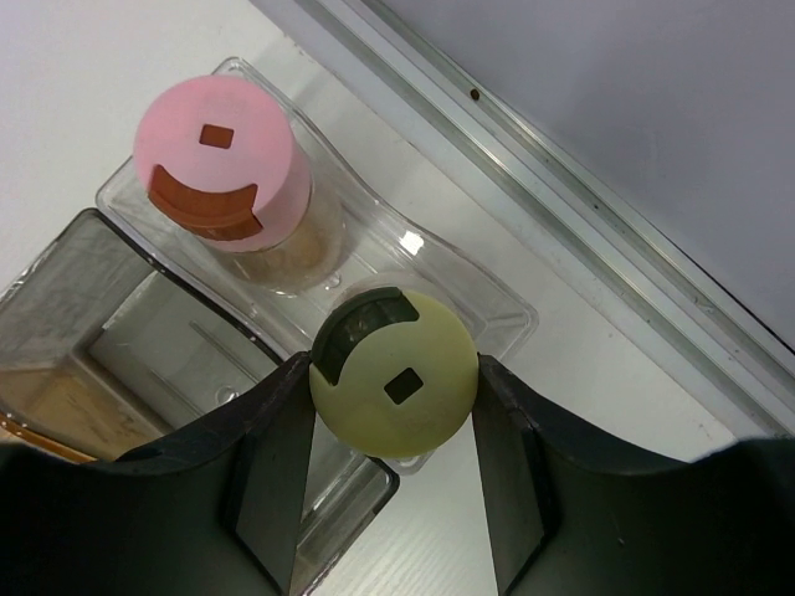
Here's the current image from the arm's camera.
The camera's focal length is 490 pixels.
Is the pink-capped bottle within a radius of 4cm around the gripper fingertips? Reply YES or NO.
NO
